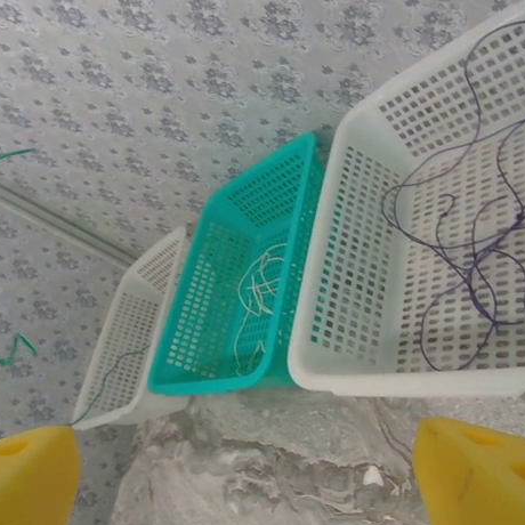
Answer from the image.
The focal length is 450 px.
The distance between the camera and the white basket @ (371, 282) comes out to 0.48m.
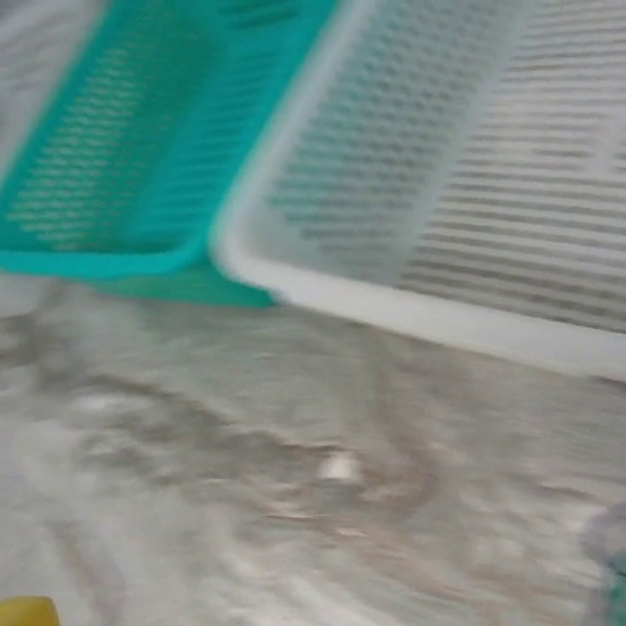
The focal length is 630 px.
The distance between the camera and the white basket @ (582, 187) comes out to 0.34m.
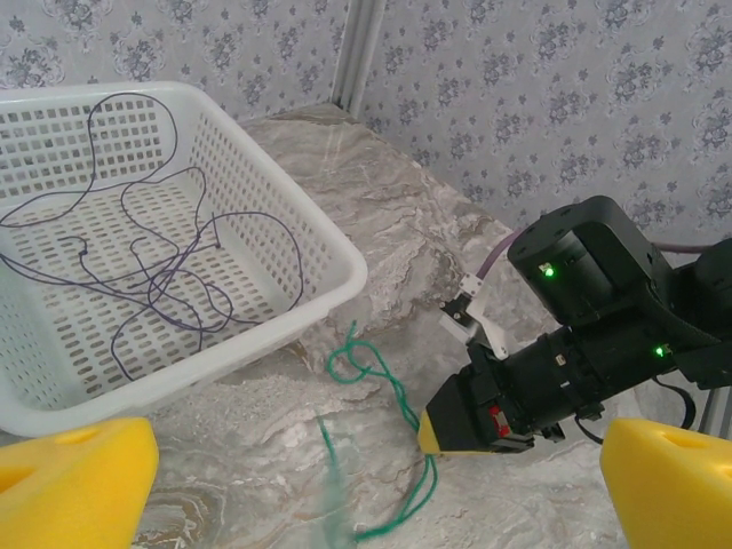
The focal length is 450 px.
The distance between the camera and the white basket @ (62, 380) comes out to 0.34m.
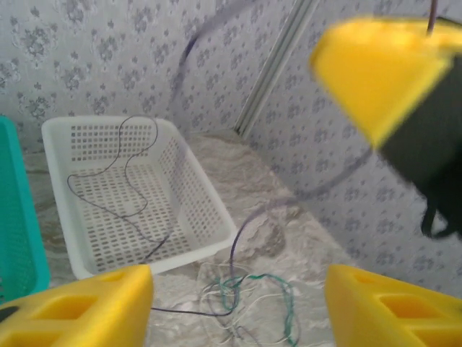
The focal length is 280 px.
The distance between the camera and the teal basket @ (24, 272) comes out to 0.37m.
